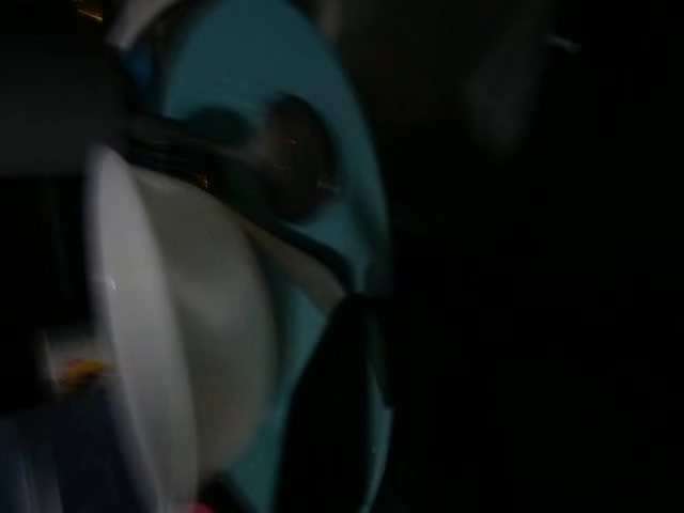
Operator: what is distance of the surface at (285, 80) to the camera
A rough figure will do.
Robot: About 5 inches
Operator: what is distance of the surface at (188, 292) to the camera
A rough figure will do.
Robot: About 5 inches
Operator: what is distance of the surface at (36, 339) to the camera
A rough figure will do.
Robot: About 18 inches
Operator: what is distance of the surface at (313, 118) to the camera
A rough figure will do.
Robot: About 5 inches
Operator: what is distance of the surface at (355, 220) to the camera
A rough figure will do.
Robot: About 4 inches
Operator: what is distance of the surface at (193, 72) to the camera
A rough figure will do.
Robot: About 7 inches
